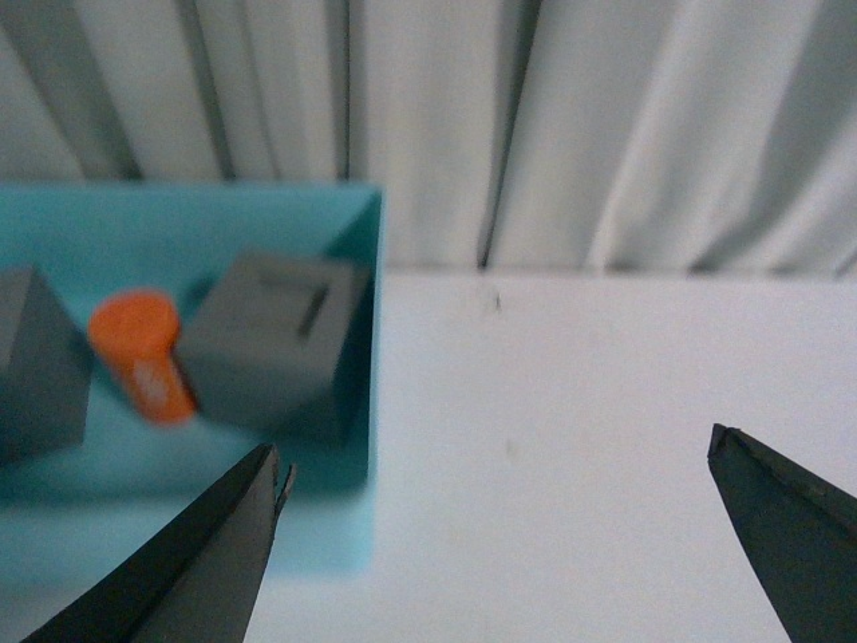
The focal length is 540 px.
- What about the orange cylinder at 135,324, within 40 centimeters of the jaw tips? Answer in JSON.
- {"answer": true}
